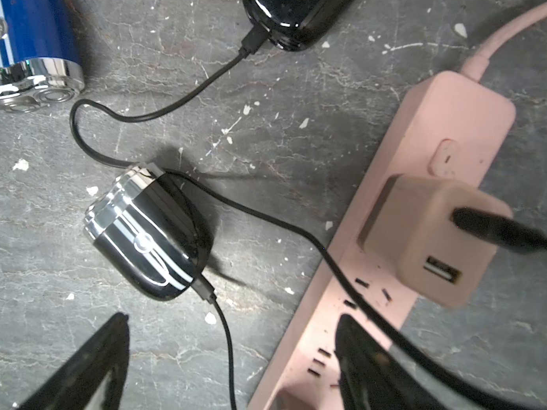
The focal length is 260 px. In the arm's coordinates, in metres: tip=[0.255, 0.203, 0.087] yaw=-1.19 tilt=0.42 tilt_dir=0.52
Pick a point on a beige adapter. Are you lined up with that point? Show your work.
Beige adapter: pixel (431, 239)
Going straight down, the gripper lands at: (244, 251)
Error right in the picture ~ 0.069 m
Error up in the picture ~ 0.030 m
Picture right, in the arm's axes = (cos(yaw), sin(yaw)) = (cos(-1.19), sin(-1.19)) = (0.372, -0.928)
Picture up, in the arm's axes = (-sin(yaw), cos(yaw)) = (0.928, 0.372)
Move = error right * picture right + error up * picture up = 0.069 * (0.372, -0.928) + 0.030 * (0.928, 0.372) = (0.054, -0.053) m
New position = tip + move = (0.255, 0.203) + (0.054, -0.053) = (0.309, 0.150) m
Distance to move = sqrt(0.054**2 + (-0.053)**2) = 0.076 m
Lined up (within 0.02 m)? 0.076 >= 0.02, so no
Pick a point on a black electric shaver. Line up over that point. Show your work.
Black electric shaver: pixel (150, 239)
Going straight down, the gripper lands at: (244, 251)
Error right in the picture ~ -0.050 m
Error up in the picture ~ 0.016 m
Picture right, in the arm's axes = (cos(yaw), sin(yaw)) = (cos(-1.19), sin(-1.19)) = (0.372, -0.928)
Picture up, in the arm's axes = (-sin(yaw), cos(yaw)) = (0.928, 0.372)
Move = error right * picture right + error up * picture up = -0.050 * (0.372, -0.928) + 0.016 * (0.928, 0.372) = (-0.004, 0.052) m
New position = tip + move = (0.255, 0.203) + (-0.004, 0.052) = (0.251, 0.255) m
Distance to move = sqrt((-0.004)**2 + 0.052**2) = 0.052 m
Lined up before the move (within 0.02 m)? 0.052 >= 0.02, so no
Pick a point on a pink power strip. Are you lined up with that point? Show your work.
Pink power strip: pixel (445, 133)
Going straight down, the gripper lands at: (244, 251)
Error right in the picture ~ 0.103 m
Error up in the picture ~ 0.070 m
Picture right, in the arm's axes = (cos(yaw), sin(yaw)) = (cos(-1.19), sin(-1.19)) = (0.372, -0.928)
Picture up, in the arm's axes = (-sin(yaw), cos(yaw)) = (0.928, 0.372)
Move = error right * picture right + error up * picture up = 0.103 * (0.372, -0.928) + 0.070 * (0.928, 0.372) = (0.103, -0.070) m
New position = tip + move = (0.255, 0.203) + (0.103, -0.070) = (0.358, 0.133) m
Distance to move = sqrt(0.103**2 + (-0.070)**2) = 0.125 m
Lined up (within 0.02 m)? 0.125 >= 0.02, so no
